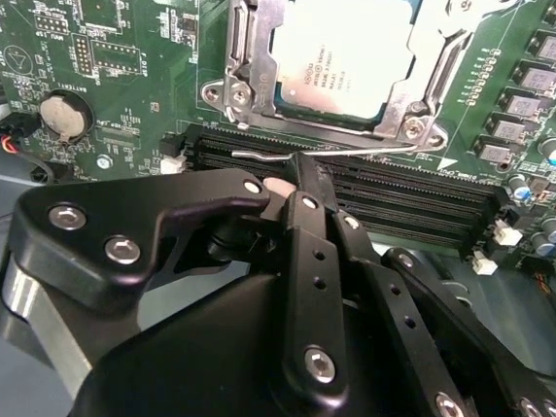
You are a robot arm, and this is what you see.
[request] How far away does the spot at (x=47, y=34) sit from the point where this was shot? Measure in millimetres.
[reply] 153 millimetres
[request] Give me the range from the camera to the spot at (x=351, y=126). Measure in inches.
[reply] 6.1 inches
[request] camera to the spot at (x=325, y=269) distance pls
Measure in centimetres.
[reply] 8.8 centimetres
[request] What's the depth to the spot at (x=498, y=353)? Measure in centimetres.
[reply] 9.0 centimetres
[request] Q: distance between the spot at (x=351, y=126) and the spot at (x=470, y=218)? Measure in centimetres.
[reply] 7.4 centimetres
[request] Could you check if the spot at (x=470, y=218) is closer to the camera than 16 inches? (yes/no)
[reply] Yes
